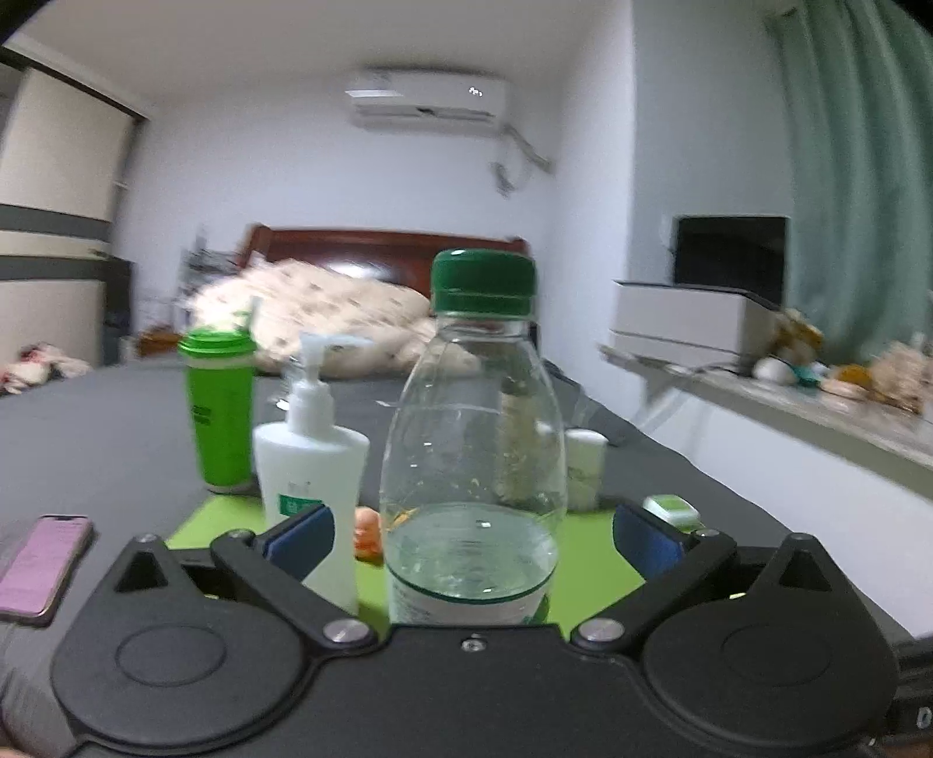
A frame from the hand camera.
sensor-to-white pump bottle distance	214 millimetres
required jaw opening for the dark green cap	18 millimetres
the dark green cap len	30 millimetres
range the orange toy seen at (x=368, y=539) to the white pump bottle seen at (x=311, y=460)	143 millimetres
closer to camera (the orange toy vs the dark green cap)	the dark green cap
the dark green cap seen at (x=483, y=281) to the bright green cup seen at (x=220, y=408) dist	378 millimetres
